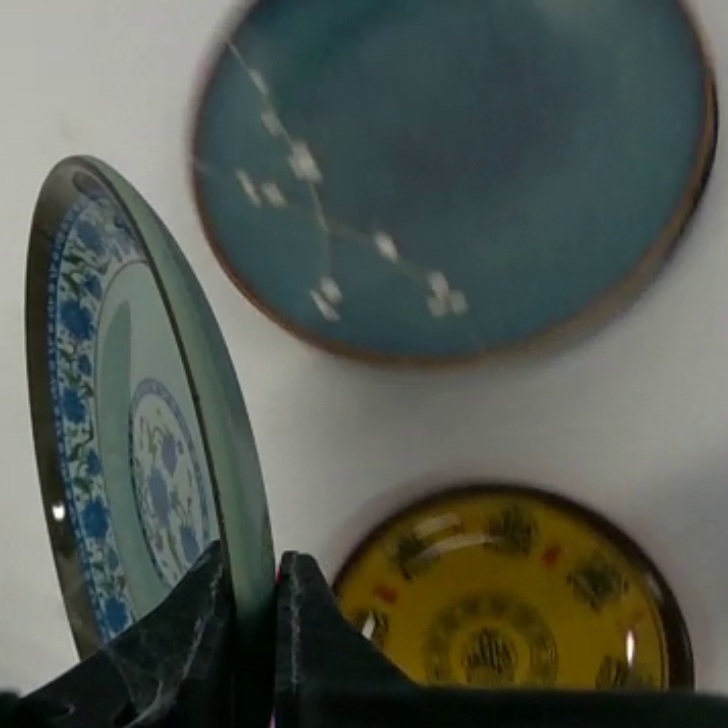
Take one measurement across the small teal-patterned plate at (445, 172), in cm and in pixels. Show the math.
Actual span ≈ 21.1 cm
Edges: (194, 172), (708, 172)
Span in the image = 708 - 194 = 514 px
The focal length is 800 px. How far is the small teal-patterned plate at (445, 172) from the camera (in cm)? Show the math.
Depth = focal length · actual span / span in the image = 800 · 21.1 / 514 = 32.8 cm
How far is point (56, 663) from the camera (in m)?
0.393
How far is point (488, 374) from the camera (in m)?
0.360
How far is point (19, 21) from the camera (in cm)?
45.2
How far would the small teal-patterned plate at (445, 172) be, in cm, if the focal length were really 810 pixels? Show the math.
Depth = focal length · actual span / span in the image = 810 · 21.1 / 514 = 33.3 cm
